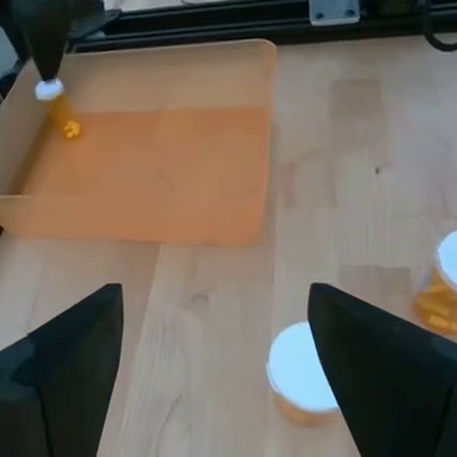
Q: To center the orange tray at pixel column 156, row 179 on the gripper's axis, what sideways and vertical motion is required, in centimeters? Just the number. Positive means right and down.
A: -3.4, 3.0
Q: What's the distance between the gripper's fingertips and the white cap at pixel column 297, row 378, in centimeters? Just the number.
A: 11.8
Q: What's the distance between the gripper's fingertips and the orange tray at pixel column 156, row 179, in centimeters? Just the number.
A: 28.5
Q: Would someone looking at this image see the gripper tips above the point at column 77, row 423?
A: yes
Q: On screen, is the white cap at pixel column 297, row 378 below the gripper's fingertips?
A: yes
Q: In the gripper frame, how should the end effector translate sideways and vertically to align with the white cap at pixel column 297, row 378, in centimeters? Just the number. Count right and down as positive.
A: 4.7, 8.2
